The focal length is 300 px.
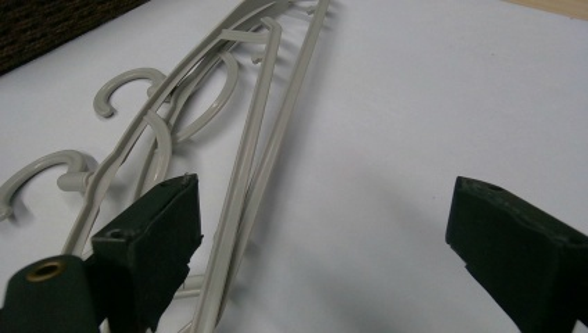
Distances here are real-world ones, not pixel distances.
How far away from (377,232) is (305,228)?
42 mm

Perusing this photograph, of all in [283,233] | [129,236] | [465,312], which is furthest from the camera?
[283,233]

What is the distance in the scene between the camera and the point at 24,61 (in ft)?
1.023

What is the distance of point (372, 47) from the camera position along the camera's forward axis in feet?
0.893

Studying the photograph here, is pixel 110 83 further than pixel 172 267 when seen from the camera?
Yes

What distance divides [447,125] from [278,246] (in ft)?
0.477

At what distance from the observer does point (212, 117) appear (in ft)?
0.758

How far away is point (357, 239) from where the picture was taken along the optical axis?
17.4 cm

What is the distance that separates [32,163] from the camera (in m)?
0.233

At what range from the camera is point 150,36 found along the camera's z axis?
1.059 ft

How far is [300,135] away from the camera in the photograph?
22.3 cm

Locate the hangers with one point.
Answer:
[253,139]

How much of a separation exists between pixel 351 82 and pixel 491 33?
0.137 meters

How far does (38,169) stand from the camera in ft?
0.752

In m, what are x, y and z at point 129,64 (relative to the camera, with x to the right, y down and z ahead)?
(-0.163, -0.101, 0.298)

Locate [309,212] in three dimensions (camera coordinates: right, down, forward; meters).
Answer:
(0.010, 0.029, 0.187)

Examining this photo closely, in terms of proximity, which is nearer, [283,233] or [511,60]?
[283,233]

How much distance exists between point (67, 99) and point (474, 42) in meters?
0.371
